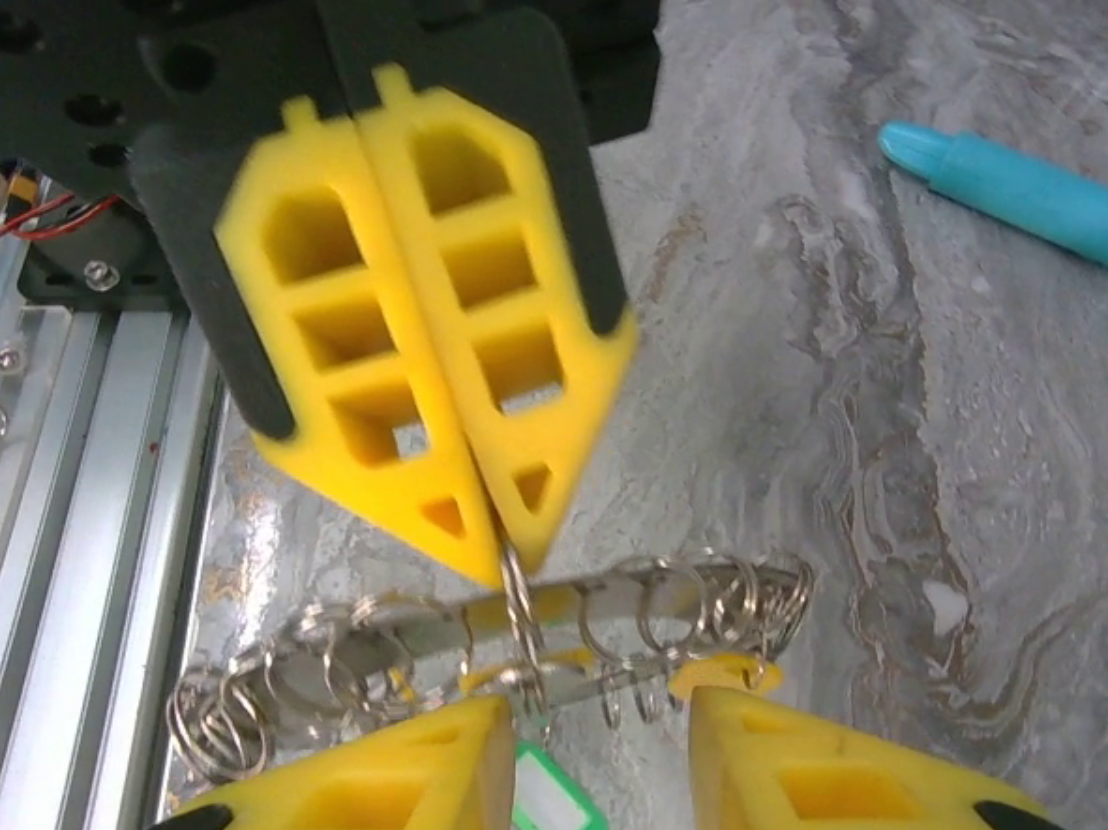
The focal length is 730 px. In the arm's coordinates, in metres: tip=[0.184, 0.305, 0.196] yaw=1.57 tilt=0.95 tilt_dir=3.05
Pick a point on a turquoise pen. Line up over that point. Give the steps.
Turquoise pen: at (1043, 197)
Where the gripper would land: (538, 808)
Error right in the picture ≈ 0.250 m
Error up in the picture ≈ 0.277 m
Picture right, in the arm's axes = (cos(yaw), sin(yaw)) = (cos(1.57), sin(1.57)) = (0.001, 1.000)
Picture up, in the arm's axes = (-sin(yaw), cos(yaw)) = (-1.000, 0.001)
Move = error right * picture right + error up * picture up = 0.250 * (0.001, 1.000) + 0.277 * (-1.000, 0.001) = (-0.277, 0.250) m
Target = tip + move = (0.184, 0.305) + (-0.277, 0.250) = (-0.093, 0.555) m
Distance to move = sqrt((-0.277)^2 + 0.250^2) = 0.373 m
Lined up before moving (within 0.02 m)? 0.373 >= 0.02, so no
